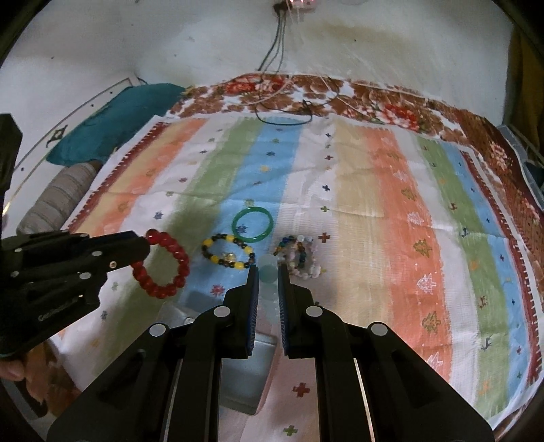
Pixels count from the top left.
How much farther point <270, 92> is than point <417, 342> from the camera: 55 cm.
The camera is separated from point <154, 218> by 39 cm.
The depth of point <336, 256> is 31 cm.
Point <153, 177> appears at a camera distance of 48 cm.
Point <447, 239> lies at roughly 30 cm from the camera.
